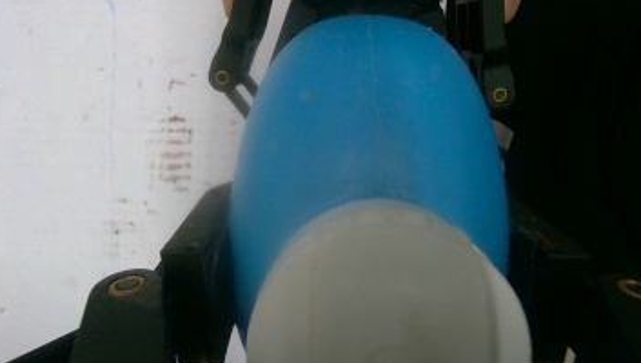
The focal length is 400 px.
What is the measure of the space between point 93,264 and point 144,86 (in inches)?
7.18

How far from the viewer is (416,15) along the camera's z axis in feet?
0.435

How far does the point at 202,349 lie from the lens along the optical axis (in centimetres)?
7.3

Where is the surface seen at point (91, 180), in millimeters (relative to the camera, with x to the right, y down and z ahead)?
(-222, -1, 376)

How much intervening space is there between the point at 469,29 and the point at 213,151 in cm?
28.1

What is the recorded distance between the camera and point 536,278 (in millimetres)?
72

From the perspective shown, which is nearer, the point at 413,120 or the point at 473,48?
the point at 413,120

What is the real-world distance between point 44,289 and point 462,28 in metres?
0.443

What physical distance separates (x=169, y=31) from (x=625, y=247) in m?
0.467

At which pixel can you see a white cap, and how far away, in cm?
(389, 314), 5.0 cm

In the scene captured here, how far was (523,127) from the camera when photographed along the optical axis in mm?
496

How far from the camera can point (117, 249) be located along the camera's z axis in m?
0.382

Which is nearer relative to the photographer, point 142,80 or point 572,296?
point 572,296

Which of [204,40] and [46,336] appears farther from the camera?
[46,336]

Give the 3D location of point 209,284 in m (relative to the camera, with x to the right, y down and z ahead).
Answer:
(-0.020, 0.018, 0.070)

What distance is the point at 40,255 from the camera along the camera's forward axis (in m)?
0.385

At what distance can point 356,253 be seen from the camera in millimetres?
53

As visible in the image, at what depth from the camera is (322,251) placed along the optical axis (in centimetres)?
5.4
